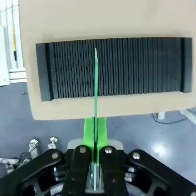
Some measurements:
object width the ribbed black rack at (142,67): 0.177 m
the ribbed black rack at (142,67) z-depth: 0.547 m
